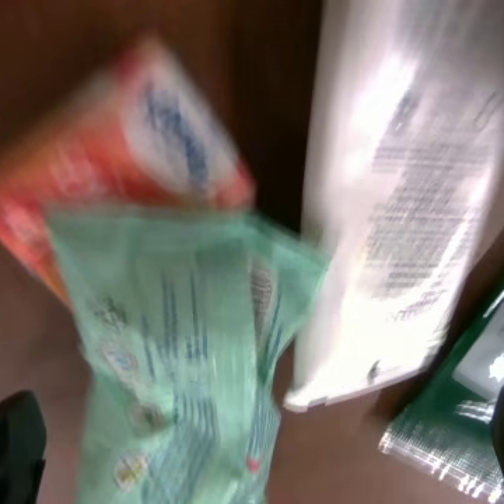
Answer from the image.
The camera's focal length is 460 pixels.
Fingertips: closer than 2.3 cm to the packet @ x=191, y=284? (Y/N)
N
